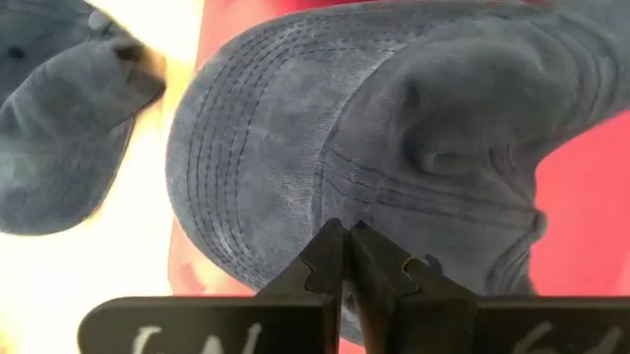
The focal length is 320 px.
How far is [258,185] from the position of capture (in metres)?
0.133

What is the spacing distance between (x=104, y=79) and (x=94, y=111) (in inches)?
1.10

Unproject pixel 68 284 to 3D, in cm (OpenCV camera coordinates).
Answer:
(-22.8, 9.5, 28.8)

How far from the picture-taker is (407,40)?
123 millimetres

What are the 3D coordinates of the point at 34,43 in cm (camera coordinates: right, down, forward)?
(-22.3, -10.8, 24.9)

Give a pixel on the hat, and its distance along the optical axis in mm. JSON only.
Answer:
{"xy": [394, 128], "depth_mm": 119}

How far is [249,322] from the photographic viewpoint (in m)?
0.035

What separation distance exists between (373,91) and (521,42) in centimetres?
5.9

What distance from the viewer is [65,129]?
0.223 meters

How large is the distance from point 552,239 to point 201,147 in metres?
0.202

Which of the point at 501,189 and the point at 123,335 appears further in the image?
the point at 501,189

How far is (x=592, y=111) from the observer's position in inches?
4.89

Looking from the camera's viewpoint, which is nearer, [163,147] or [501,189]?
[501,189]

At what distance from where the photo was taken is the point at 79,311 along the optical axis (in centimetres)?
28.6

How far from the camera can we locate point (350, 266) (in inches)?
3.78

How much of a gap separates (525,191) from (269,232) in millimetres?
109

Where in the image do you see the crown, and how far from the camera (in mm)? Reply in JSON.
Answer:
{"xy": [330, 201], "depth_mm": 121}

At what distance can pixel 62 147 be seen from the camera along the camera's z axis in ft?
0.754

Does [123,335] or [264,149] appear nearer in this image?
[123,335]
